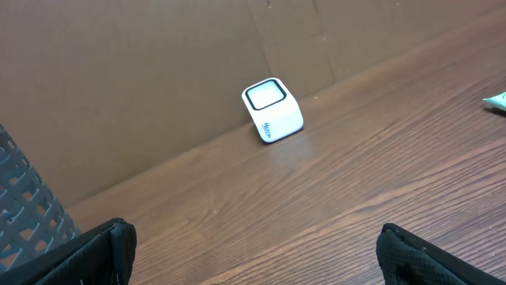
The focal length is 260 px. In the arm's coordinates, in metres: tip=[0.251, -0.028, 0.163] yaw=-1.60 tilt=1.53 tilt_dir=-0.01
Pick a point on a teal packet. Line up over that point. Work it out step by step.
Teal packet: pixel (492, 101)
Spot straight below the gripper: below the image
Gap right in the image: about 0.286 m
Gap up in the image: about 0.260 m
Image right, in the arm's axes = (cos(yaw), sin(yaw)) = (cos(-1.60), sin(-1.60)) = (-0.029, -1.000)
Image up, in the arm's axes = (-sin(yaw), cos(yaw)) = (1.000, -0.029)
Move = gap right * image right + gap up * image up = 0.286 * (-0.029, -1.000) + 0.260 * (1.000, -0.029) = (0.252, -0.294) m
New position = tip + move = (0.251, -0.028) + (0.252, -0.294) = (0.503, -0.322) m
Length of the move = sqrt(0.252^2 + (-0.294)^2) = 0.387 m
Lined up before moving (within 0.02 m)? 0.387 >= 0.02, so no
